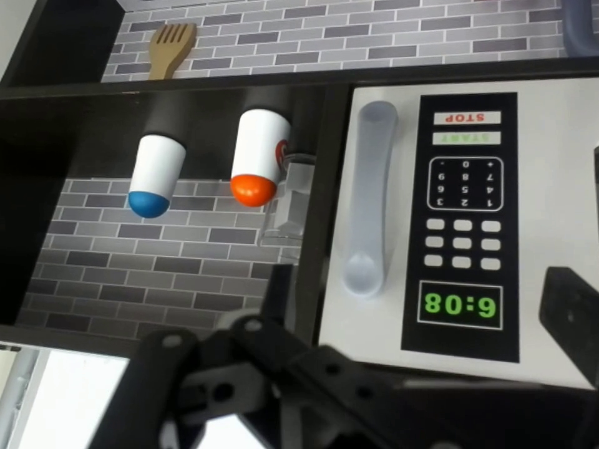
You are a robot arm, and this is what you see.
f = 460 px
How long would a straight line from the point at (507,196) to the point at (135,345) be? Use centimetres. Answer in JSON.
Answer: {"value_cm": 19.2}
How long would a straight line from the point at (174,57) to the point at (511,375) be? Use centimetres. Answer in JSON.
Answer: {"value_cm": 42.1}
How long would a straight line from the point at (0,164) to the point at (514,222) be? Use centimetres. Answer in JSON.
Answer: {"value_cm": 39.8}
